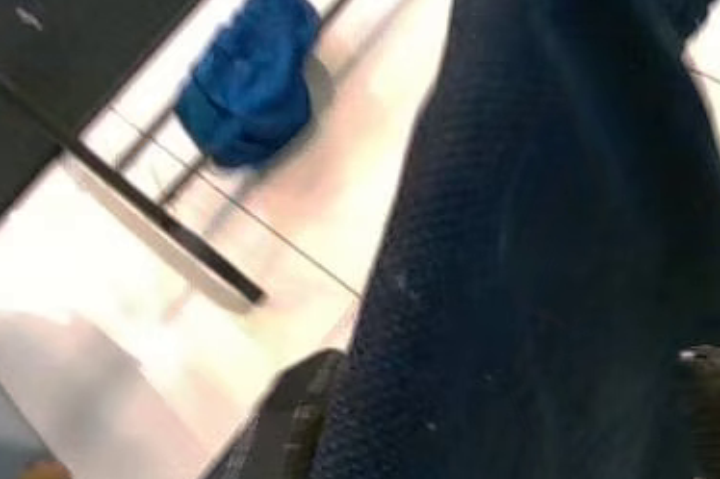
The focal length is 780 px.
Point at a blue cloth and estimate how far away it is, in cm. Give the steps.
Pixel: (245, 102)
Edges: (201, 149), (317, 15)
Size in pixels = √((317 − 201)² + (149 − 15)²) = 177 px
Real size ≈ 25.1 cm
Depth = focal length × real size ÷ size in pixels = 780 × 25.1 ÷ 177 = 110.6 cm
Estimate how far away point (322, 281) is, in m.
1.06
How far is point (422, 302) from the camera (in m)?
0.07
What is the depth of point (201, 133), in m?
1.07
